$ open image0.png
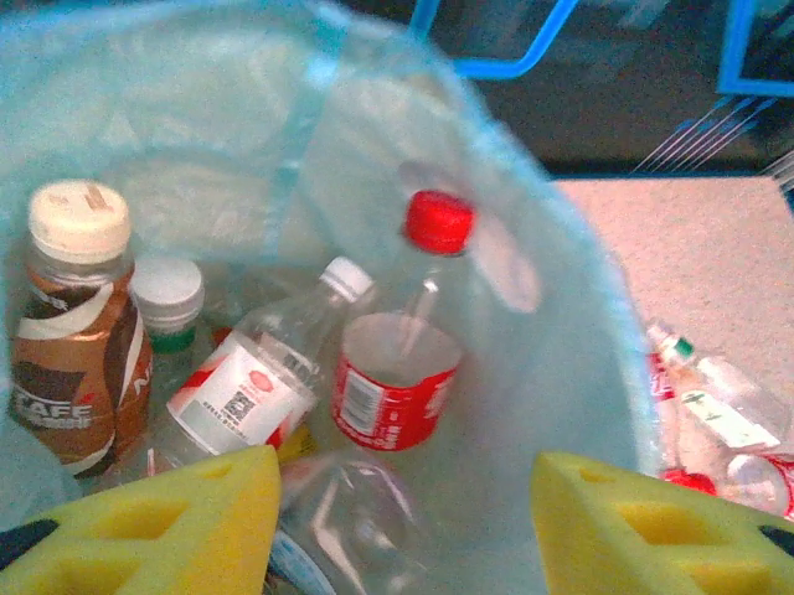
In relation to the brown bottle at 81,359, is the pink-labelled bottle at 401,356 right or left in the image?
Right.
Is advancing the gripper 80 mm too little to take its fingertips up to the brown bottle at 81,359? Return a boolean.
True
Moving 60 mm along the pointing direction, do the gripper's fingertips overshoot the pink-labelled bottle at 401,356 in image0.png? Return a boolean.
False
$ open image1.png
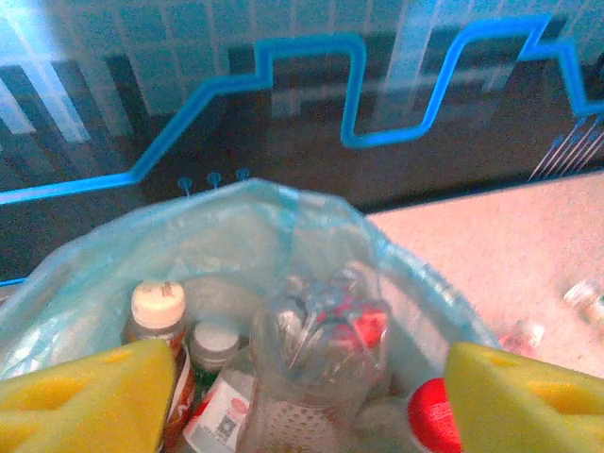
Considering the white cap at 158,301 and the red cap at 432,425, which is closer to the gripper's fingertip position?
The red cap.
